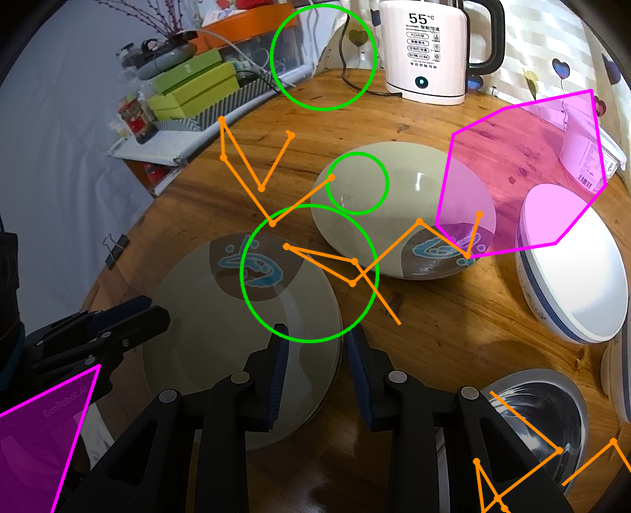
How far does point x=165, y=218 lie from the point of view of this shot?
25.5 cm.

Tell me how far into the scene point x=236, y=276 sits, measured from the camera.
16.9 cm.

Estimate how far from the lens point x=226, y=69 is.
35.5 cm.

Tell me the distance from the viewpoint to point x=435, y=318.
14.1 cm.

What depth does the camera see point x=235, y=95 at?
38.0 cm.

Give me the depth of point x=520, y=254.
10.2 cm.

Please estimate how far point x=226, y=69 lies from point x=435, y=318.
56.1 cm.

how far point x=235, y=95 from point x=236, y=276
42.6 cm.

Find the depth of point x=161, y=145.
41.4 cm.

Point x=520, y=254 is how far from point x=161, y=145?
62.0 cm.

